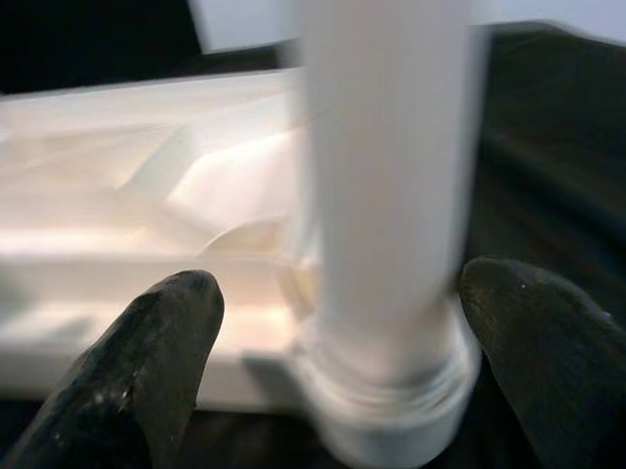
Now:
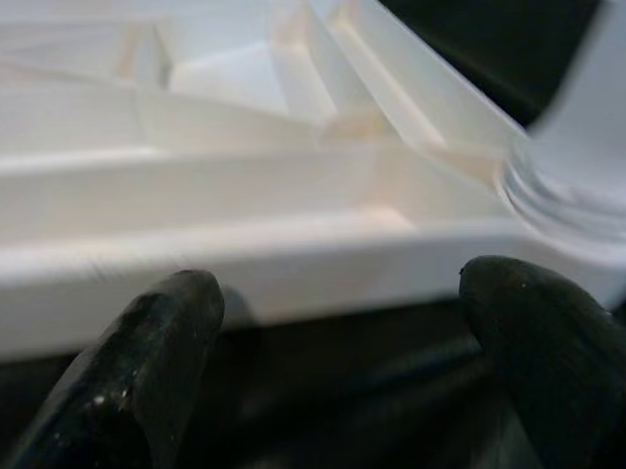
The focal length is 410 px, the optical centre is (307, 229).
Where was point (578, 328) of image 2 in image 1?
on the gripper
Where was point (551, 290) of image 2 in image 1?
on the gripper
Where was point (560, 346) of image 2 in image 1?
on the gripper
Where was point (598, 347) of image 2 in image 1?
on the gripper
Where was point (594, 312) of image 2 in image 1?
on the gripper
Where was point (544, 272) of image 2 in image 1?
on the gripper
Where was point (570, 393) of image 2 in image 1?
on the gripper
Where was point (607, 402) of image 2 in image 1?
on the gripper
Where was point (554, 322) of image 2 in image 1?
on the gripper
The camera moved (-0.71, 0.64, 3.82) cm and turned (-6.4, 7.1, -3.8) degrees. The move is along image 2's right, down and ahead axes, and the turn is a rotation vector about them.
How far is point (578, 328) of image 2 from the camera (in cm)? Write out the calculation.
In image 1: it moves with the camera, so can't triangulate
Estimated depth: about 6.7 cm
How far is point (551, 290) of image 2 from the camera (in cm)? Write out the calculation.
In image 1: it moves with the camera, so can't triangulate
Estimated depth: about 7.6 cm
